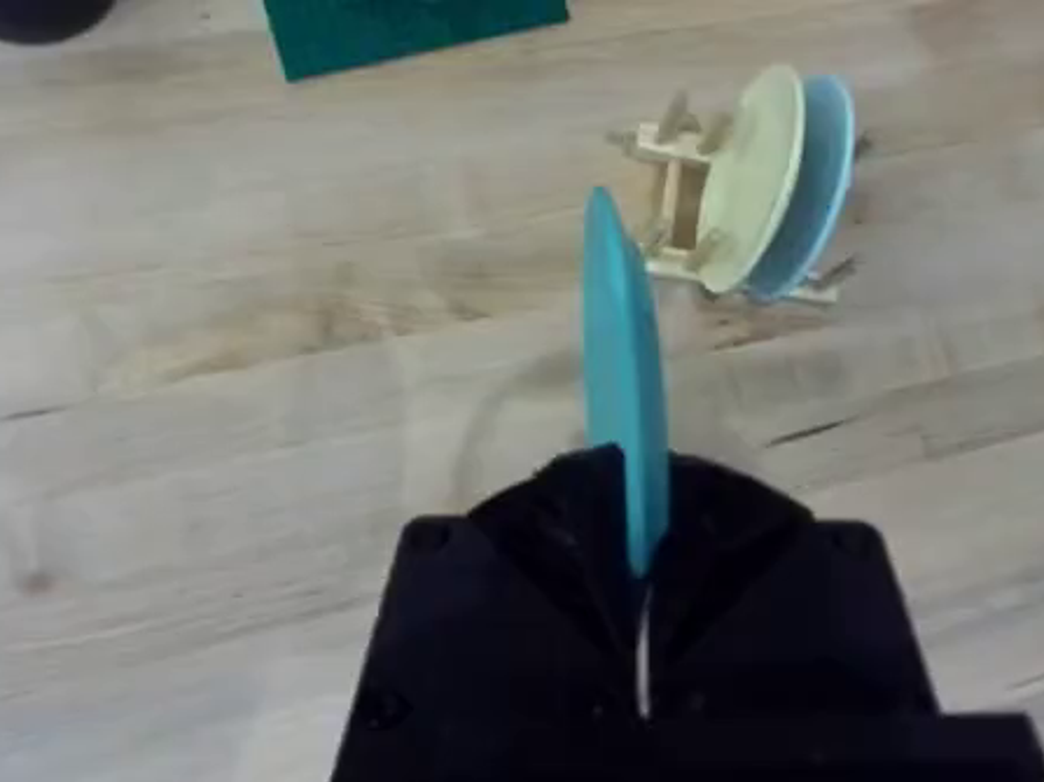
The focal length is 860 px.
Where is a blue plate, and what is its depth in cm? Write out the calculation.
Location: (825, 171)
Opposite edges: (779, 298), (842, 83)
Apparent span = √((842 - 779)² + (298 - 83)²) = 224 px
Real span ≈ 10.3 cm
Distance = focal length × real span / apparent span = 860 × 10.3 / 224 = 39.5 cm
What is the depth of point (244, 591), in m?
0.437
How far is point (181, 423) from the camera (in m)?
0.440
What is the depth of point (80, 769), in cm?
41.8
